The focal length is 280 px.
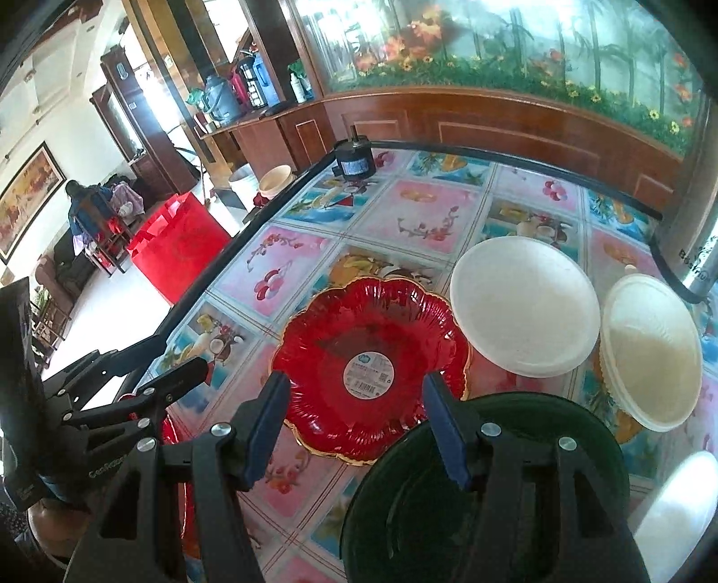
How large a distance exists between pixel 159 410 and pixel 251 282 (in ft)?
0.793

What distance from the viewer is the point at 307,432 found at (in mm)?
185

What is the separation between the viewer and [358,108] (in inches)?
39.87

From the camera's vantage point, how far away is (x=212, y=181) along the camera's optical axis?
6.497ft

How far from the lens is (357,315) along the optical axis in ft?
0.840

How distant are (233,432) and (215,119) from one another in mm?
1845

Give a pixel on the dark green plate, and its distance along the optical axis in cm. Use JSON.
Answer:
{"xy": [428, 501], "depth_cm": 15.0}

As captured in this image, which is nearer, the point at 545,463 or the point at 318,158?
the point at 545,463

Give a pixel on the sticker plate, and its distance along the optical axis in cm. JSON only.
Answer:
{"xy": [368, 363], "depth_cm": 23.3}

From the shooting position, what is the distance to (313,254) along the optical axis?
334 mm

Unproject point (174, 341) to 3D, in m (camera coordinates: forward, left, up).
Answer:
(0.315, 0.247, -0.052)

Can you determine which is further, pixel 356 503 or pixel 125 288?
pixel 125 288

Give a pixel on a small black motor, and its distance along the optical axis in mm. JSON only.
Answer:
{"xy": [354, 157], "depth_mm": 383}

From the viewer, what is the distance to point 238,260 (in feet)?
1.225

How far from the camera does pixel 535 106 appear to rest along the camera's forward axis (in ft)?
2.040

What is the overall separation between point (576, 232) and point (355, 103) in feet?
3.711

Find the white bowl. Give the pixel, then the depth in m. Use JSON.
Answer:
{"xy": [523, 304], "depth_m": 0.223}

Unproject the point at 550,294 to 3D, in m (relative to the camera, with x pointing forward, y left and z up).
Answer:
(0.209, -0.179, 0.008)

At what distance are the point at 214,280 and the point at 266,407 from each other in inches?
13.21

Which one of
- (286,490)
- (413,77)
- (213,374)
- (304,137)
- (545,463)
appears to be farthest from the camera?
(304,137)

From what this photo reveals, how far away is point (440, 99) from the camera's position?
0.808 metres
